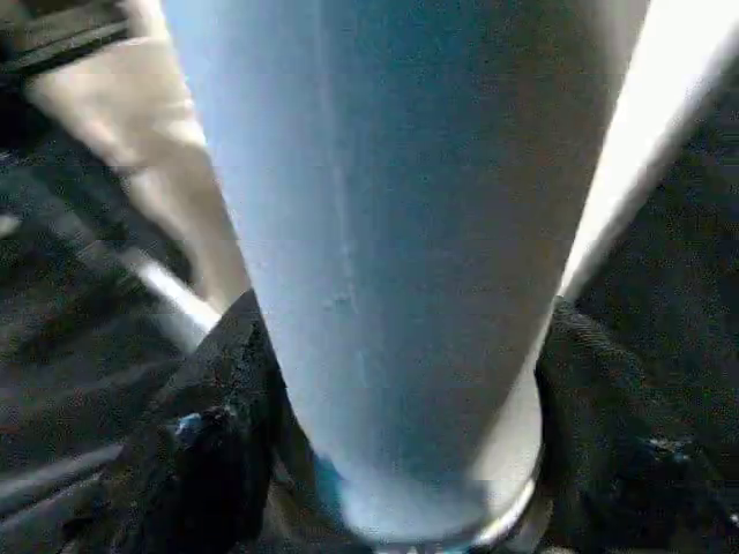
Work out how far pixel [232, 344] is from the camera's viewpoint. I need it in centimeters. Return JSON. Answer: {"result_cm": 7.8}
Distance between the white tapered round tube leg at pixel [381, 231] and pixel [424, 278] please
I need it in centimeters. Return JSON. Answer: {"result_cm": 0.7}
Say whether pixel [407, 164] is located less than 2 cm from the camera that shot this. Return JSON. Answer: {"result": false}
